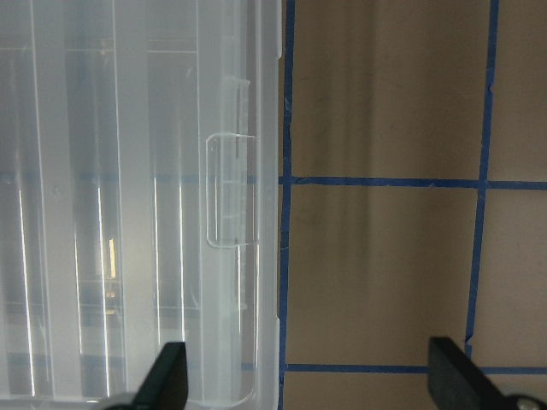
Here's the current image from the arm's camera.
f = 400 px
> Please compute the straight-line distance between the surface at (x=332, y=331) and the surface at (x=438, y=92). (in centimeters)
31.5 centimeters
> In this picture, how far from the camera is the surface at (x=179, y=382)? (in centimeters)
13.6 centimeters
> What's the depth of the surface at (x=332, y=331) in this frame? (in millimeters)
496 millimeters
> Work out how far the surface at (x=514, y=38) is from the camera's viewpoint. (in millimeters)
457 millimeters
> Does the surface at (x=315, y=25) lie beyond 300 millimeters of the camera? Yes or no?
Yes
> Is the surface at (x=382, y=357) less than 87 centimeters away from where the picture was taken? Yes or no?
Yes
